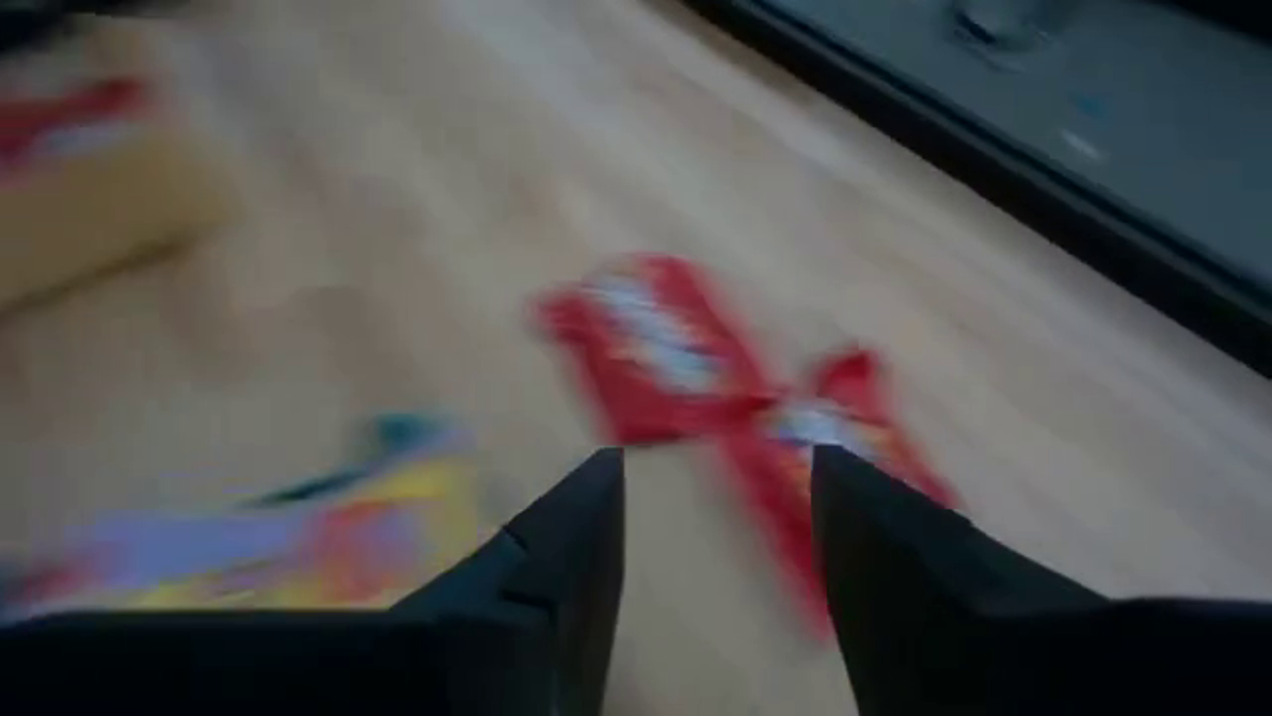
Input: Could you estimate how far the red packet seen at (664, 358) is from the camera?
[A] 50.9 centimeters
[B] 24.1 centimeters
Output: [B]
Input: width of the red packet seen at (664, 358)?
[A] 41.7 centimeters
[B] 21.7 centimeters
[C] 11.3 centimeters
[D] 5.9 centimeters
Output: [D]
